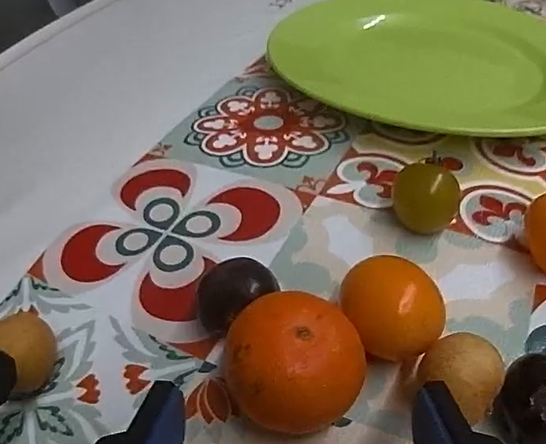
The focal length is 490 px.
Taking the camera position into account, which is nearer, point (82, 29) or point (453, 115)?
point (453, 115)

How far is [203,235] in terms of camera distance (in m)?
0.20

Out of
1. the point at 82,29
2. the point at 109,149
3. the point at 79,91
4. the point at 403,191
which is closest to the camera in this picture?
the point at 403,191

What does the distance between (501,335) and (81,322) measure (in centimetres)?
15.5

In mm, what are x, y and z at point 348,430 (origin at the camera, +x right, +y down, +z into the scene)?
(22, 62, 136)

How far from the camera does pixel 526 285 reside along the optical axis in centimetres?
16.7

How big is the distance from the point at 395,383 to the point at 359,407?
0.047 ft

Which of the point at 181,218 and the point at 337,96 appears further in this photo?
the point at 337,96

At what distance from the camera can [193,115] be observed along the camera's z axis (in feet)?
0.92

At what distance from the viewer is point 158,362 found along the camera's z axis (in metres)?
0.16

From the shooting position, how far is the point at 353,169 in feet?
0.74

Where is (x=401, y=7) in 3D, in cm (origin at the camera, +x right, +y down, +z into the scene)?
(9.8, -17.0, 35.0)

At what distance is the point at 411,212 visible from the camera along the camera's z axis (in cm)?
18.4

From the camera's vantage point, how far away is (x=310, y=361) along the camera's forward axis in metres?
0.12

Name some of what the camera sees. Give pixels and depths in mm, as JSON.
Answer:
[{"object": "dark purple fruit", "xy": [238, 291], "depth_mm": 153}]

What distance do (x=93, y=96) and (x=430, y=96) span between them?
22.3 centimetres

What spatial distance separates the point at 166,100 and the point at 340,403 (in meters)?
0.23

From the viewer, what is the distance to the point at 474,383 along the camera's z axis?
11.9cm
